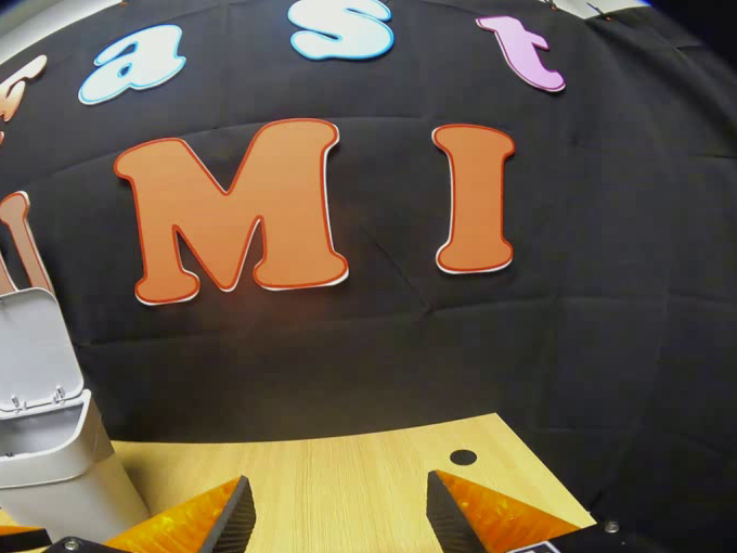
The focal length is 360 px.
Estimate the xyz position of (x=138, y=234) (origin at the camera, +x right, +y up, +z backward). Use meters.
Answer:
(-0.376, 0.095, -0.491)

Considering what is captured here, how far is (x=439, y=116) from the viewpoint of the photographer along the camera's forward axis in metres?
0.558

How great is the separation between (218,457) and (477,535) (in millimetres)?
688

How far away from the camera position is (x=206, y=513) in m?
0.089

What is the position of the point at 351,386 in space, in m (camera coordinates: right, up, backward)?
(-0.029, -0.235, -0.632)

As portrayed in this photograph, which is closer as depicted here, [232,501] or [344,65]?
[232,501]

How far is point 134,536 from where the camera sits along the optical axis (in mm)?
63

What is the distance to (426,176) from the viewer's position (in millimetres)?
566

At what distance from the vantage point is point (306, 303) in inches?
22.73

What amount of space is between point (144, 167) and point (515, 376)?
859mm

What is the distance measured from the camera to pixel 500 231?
2.010ft

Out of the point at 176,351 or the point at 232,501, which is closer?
the point at 232,501

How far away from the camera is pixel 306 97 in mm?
509

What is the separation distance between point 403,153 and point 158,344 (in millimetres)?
569

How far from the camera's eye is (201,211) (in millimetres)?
505

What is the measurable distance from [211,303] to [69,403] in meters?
0.309

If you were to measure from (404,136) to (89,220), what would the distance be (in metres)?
0.562

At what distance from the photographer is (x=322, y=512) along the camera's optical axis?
43.9cm

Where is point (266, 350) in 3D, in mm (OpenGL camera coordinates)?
(-179, -146, -582)

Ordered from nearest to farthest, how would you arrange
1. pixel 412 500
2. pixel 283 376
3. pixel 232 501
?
pixel 232 501 < pixel 412 500 < pixel 283 376

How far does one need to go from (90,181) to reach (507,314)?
0.828 meters

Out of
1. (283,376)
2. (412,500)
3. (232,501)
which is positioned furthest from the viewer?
(283,376)
